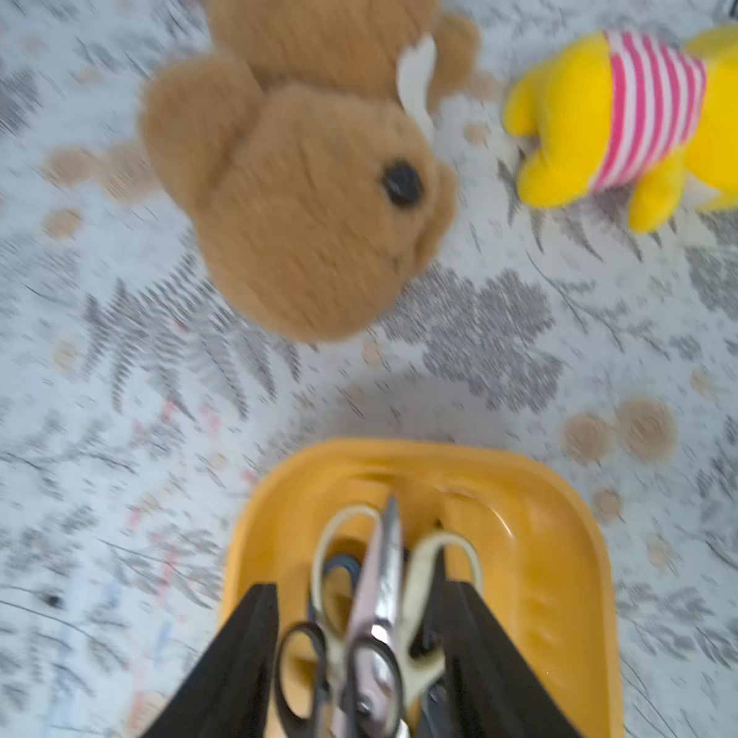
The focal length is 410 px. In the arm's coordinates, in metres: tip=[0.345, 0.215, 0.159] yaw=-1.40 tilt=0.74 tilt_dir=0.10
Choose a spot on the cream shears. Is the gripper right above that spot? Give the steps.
Cream shears: pixel (416, 593)
Spot straight below the gripper: (344, 541)
Offset right in the picture ≈ 0.034 m
Offset up in the picture ≈ -0.020 m
Picture right, in the arm's axes = (cos(yaw), sin(yaw)) = (cos(-1.40), sin(-1.40)) = (0.170, -0.985)
Picture up, in the arm's axes = (-sin(yaw), cos(yaw)) = (0.985, 0.170)
Move = offset right × picture right + offset up × picture up = 0.034 × (0.170, -0.985) + (-0.020) × (0.985, 0.170) = (-0.014, -0.037) m
Target = tip + move = (0.345, 0.215) + (-0.014, -0.037) = (0.331, 0.178) m
Length of the move = √((-0.014)² + (-0.037)²) = 0.040 m
Lined up (within 0.02 m)? 0.040 ≥ 0.02, so no
